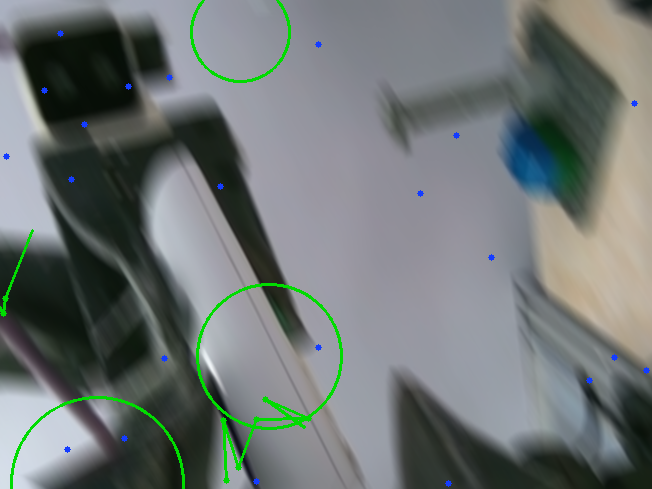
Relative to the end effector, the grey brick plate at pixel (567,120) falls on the right.
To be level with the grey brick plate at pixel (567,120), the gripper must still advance 0.328 m.
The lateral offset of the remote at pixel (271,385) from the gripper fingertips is 0.007 m left.
